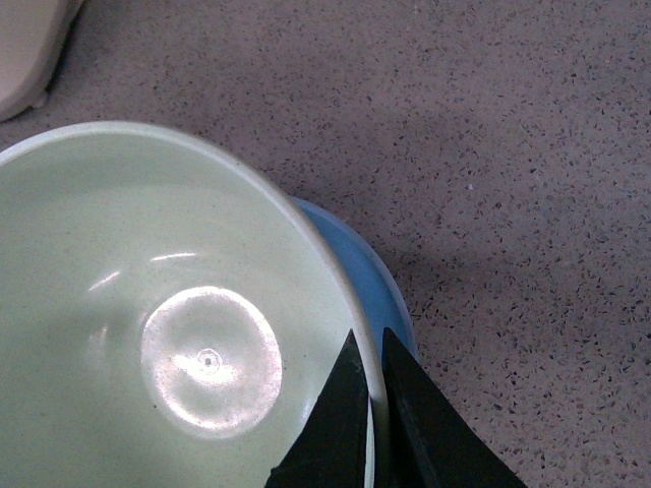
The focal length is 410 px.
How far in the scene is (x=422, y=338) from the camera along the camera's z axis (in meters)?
0.185

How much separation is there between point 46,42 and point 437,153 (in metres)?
0.241

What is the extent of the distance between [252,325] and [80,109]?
7.91 inches

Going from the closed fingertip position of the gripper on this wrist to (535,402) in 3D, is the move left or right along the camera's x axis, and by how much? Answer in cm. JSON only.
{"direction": "right", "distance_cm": 8.2}

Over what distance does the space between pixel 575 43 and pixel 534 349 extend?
160mm

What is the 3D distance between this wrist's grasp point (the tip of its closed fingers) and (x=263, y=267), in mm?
44

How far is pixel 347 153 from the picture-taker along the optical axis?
0.213 m

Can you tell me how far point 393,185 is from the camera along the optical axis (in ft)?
0.673

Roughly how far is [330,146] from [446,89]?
6.9cm

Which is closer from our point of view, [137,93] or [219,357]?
[219,357]

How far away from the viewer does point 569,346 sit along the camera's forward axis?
0.576ft

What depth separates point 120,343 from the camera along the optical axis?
0.473ft

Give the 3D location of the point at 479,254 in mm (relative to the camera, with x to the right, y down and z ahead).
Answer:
(72, 3, 191)

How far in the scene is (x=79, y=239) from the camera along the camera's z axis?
0.128m

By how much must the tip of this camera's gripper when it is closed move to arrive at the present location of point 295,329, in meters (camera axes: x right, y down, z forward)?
(-0.018, 0.004, 0.032)

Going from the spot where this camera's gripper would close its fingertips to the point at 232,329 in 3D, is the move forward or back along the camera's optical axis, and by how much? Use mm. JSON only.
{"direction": "forward", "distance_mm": 41}

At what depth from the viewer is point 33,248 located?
12.4cm

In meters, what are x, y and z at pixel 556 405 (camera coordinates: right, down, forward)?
(0.098, 0.067, 0.171)

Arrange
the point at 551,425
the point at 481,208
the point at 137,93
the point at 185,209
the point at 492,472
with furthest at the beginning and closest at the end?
the point at 137,93 > the point at 481,208 > the point at 551,425 > the point at 185,209 > the point at 492,472

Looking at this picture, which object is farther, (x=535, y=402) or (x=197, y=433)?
(x=535, y=402)

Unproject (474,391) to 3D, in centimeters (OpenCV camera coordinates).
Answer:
(6.5, 6.3, 17.7)

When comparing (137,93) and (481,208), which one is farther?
(137,93)

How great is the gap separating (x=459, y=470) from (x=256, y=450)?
0.094 meters

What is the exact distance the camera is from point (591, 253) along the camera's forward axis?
0.183m

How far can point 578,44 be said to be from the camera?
0.209m

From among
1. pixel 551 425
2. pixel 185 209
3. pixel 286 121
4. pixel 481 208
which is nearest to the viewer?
pixel 185 209

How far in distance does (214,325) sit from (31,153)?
0.076m
